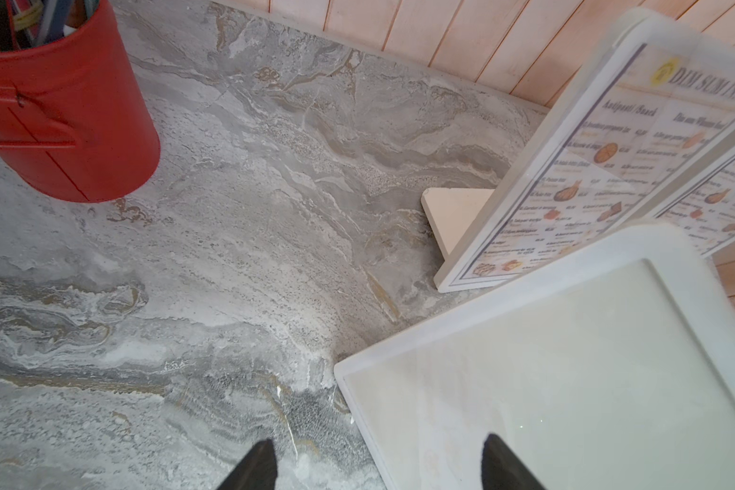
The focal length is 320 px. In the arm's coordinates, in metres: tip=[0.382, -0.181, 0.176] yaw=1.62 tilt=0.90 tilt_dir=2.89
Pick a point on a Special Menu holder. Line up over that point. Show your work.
Special Menu holder: pixel (666, 87)
Spot straight below the gripper: (300, 422)
Error right in the image ≈ 0.159 m
Error up in the image ≈ 0.165 m
Image right, in the arm's axes = (cos(yaw), sin(yaw)) = (cos(1.62), sin(1.62)) = (-0.049, 0.999)
Image up, in the arm's axes = (-sin(yaw), cos(yaw)) = (-0.999, -0.049)
Move = error right * image right + error up * image up = 0.159 * (-0.049, 0.999) + 0.165 * (-0.999, -0.049) = (-0.173, 0.151) m
Goal = tip + move = (0.382, -0.181) + (-0.173, 0.151) = (0.209, -0.030) m
Length of the move = sqrt((-0.173)^2 + 0.151^2) = 0.230 m
Lined up before moving (within 0.02 m)? 0.230 >= 0.02, so no
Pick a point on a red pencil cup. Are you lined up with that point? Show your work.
Red pencil cup: pixel (49, 105)
Spot straight below the gripper: (300, 422)
Error right in the image ≈ -0.149 m
Error up in the image ≈ 0.143 m
Image right, in the arm's axes = (cos(yaw), sin(yaw)) = (cos(1.62), sin(1.62)) = (-0.049, 0.999)
Image up, in the arm's axes = (-sin(yaw), cos(yaw)) = (-0.999, -0.049)
Move = error right * image right + error up * image up = -0.149 * (-0.049, 0.999) + 0.143 * (-0.999, -0.049) = (-0.136, -0.156) m
Goal = tip + move = (0.382, -0.181) + (-0.136, -0.156) = (0.246, -0.337) m
Length of the move = sqrt((-0.136)^2 + (-0.156)^2) = 0.207 m
Lined up (within 0.02 m)? 0.207 >= 0.02, so no
